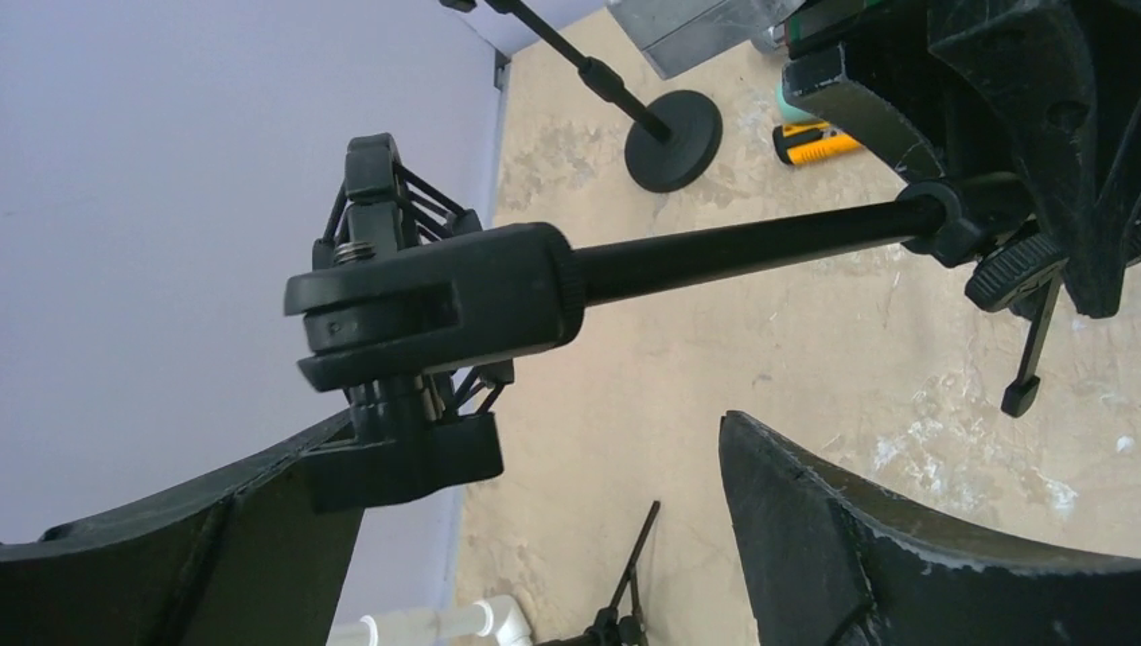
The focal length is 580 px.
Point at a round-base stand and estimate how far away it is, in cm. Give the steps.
Position in the image: (668, 162)
Edges: (634, 180), (712, 101)
Size in pixels = √((712 - 634)² + (180 - 101)²) = 111 px
Real size ≈ 10.8 cm
Distance from the camera = focal length × real size / size in pixels = 580 × 10.8 / 111 = 56.4 cm
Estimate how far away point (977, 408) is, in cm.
39.5
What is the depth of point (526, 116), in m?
0.774
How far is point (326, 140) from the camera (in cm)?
63.9
